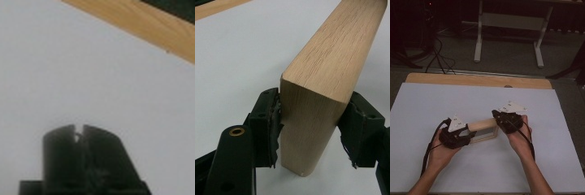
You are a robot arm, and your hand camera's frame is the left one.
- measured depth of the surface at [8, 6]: 38 centimeters
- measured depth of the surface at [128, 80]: 34 centimeters
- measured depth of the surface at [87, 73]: 33 centimeters
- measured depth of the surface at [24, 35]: 36 centimeters
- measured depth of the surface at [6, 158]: 25 centimeters
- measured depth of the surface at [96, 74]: 33 centimeters
